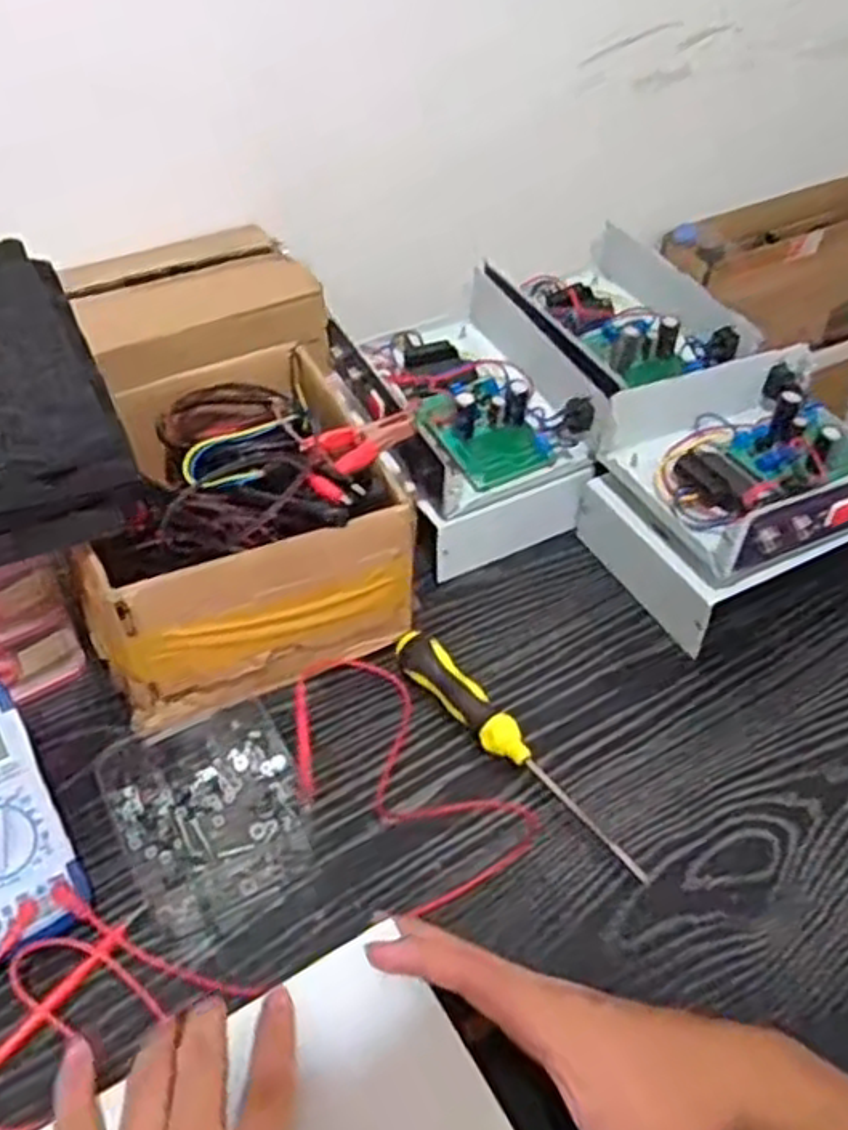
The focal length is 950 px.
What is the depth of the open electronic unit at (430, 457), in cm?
77.4
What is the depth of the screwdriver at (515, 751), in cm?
60.6
